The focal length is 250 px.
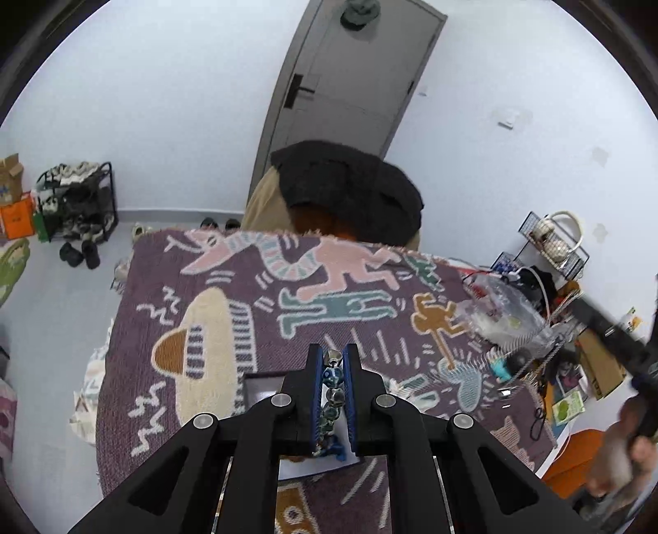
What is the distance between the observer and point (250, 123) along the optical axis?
1253 millimetres

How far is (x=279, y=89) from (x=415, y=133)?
889 millimetres

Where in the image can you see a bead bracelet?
[332,384]

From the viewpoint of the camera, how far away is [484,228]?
38.84 inches

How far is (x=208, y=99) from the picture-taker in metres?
1.038

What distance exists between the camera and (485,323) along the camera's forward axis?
0.477 m

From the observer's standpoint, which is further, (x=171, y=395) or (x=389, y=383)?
(x=389, y=383)

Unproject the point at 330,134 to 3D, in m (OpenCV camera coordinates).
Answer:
(-0.003, -1.000, 1.462)

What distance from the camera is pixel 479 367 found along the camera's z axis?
0.431m

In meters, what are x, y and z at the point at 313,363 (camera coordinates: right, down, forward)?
(-0.007, 0.033, 0.102)

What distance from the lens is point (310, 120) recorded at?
1.345m

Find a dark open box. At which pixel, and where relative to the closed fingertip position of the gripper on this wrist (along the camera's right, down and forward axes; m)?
(257, 387), offset (-0.079, 0.074, 0.116)

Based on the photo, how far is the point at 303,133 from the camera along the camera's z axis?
1406 mm

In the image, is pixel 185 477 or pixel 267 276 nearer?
pixel 185 477

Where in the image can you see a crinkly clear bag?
[499, 306]

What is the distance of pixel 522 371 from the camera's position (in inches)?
14.60

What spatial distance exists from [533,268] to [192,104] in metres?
1.854

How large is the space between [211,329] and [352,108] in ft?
5.316

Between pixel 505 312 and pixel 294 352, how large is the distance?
491 mm

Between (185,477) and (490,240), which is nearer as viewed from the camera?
(185,477)
